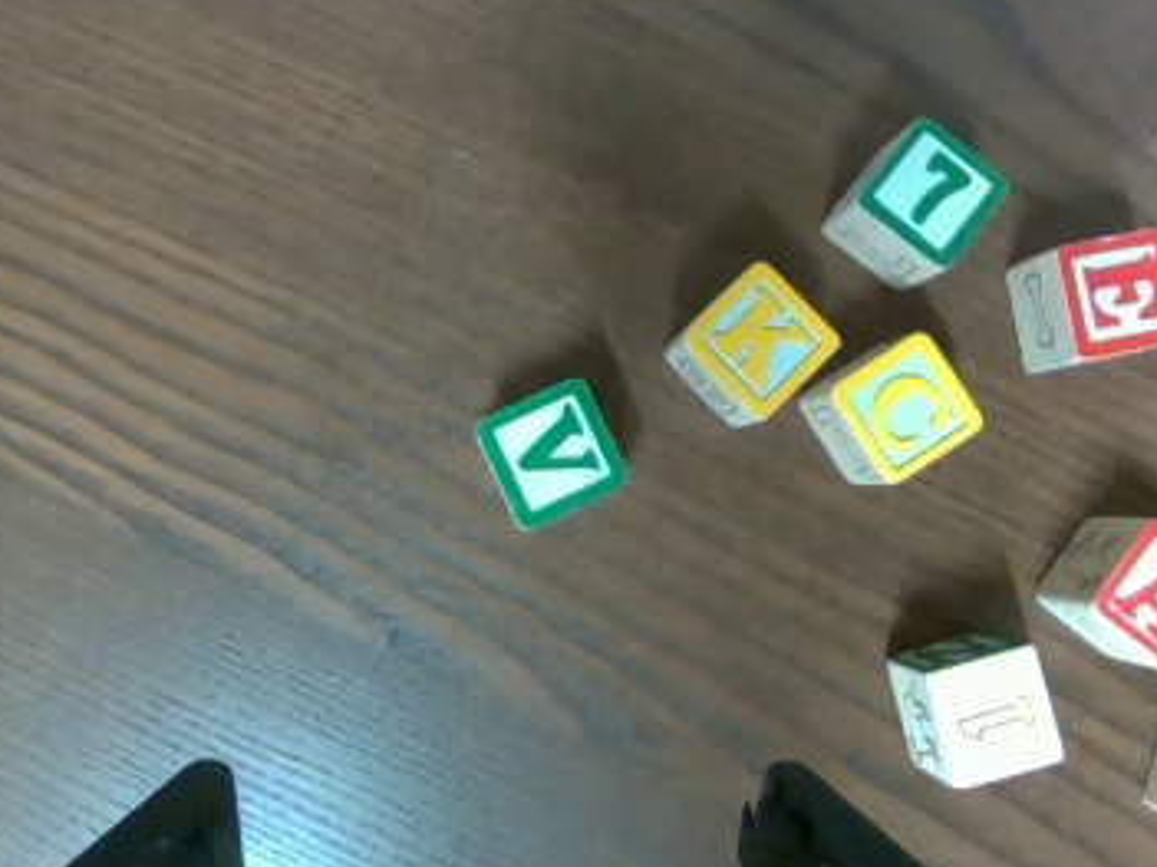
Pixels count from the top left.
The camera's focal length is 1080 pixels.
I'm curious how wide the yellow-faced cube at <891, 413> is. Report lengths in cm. 3.7 cm
